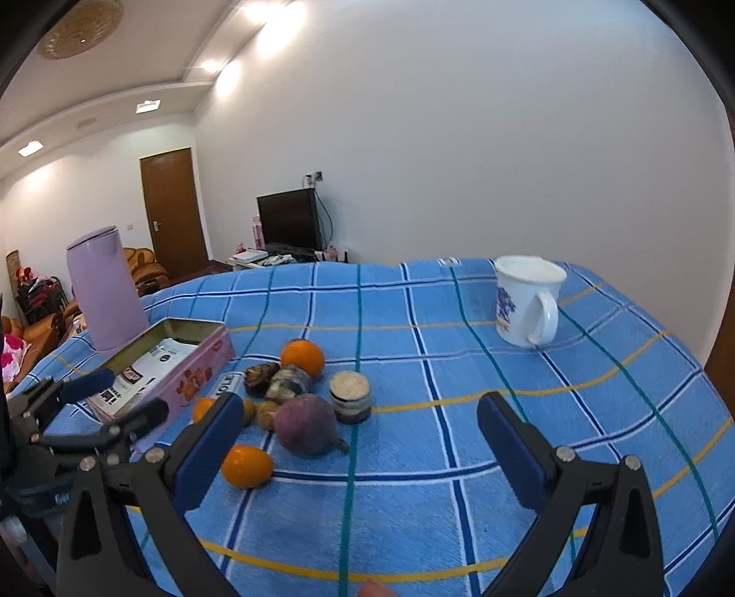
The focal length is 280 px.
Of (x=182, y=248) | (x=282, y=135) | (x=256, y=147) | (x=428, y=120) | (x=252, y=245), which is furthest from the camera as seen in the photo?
(x=182, y=248)

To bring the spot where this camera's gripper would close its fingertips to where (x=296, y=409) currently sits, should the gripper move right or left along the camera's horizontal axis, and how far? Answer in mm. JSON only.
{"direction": "left", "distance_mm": 48}

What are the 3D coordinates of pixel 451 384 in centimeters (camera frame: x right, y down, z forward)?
(9.2, 7.0, 26.6)

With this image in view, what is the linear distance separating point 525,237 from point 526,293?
1.003 metres

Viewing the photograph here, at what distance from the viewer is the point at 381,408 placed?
0.254 meters

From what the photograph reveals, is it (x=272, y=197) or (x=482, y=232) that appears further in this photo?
(x=272, y=197)

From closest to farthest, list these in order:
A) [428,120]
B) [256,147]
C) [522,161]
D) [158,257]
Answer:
[522,161], [428,120], [256,147], [158,257]

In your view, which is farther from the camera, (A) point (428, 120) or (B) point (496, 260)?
(A) point (428, 120)

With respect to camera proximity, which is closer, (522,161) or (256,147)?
(522,161)

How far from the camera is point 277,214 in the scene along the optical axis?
2.074 meters

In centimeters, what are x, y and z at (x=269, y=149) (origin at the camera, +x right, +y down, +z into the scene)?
(-78.2, -145.1, 207.6)

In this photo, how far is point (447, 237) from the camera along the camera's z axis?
1343 millimetres

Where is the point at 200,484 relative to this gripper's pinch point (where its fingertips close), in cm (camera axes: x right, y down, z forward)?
(-5.1, 1.7, -6.3)

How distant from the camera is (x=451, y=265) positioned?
0.438m

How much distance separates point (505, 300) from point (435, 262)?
0.164 m

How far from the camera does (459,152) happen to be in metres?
1.106

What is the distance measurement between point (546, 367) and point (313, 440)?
0.263 m

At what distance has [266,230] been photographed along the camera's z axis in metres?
2.262

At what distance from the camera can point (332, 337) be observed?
0.378 meters

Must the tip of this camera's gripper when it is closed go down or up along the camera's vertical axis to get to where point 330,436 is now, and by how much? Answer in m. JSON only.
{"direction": "down", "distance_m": 0.057}

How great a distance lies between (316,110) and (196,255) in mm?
3391

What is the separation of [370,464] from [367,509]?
1.59 inches

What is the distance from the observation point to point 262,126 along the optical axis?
2.041 m

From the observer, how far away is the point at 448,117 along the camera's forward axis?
1.058m

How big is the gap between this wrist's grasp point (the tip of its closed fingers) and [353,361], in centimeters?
19.8

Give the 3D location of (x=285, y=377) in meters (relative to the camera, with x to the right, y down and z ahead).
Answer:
(-0.069, 0.059, 0.255)

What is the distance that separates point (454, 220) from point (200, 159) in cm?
403.7
